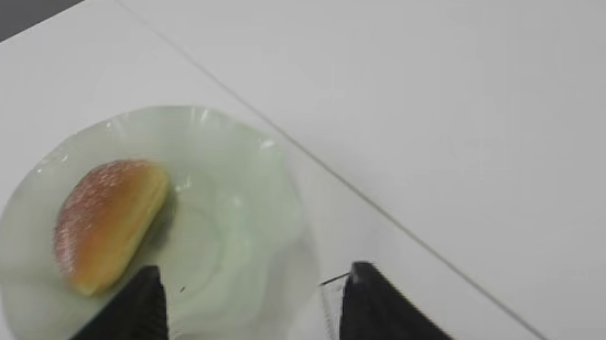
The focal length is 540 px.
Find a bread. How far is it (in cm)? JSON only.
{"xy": [107, 214], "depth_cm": 37.3}
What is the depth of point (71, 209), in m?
0.371
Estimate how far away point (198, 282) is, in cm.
39.8
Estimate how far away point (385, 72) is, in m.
0.510
